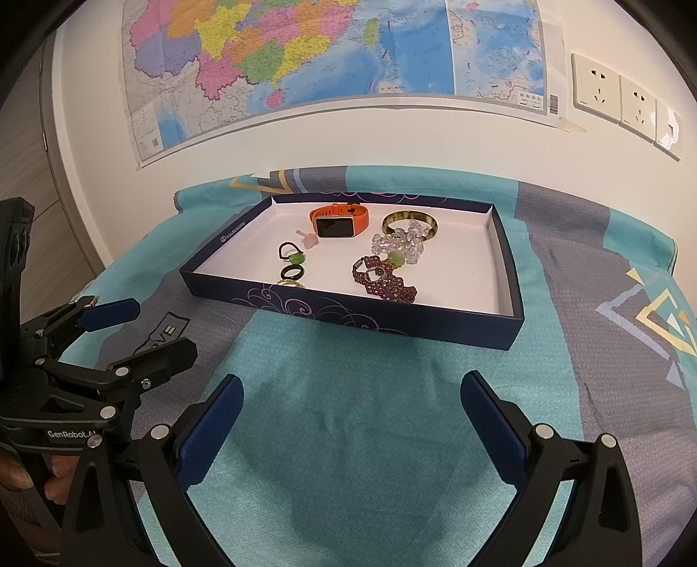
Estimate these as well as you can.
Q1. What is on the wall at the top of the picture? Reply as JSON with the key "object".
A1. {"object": "map"}

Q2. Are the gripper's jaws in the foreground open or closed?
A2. The jaws are open, with a wide gap between them.

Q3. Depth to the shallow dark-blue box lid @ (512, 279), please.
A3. 0.174 m

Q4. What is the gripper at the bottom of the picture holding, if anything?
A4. The gripper isn't holding anything.

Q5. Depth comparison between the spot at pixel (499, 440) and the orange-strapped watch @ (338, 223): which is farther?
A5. the orange-strapped watch @ (338, 223)

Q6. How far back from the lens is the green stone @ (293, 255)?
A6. 0.255 m

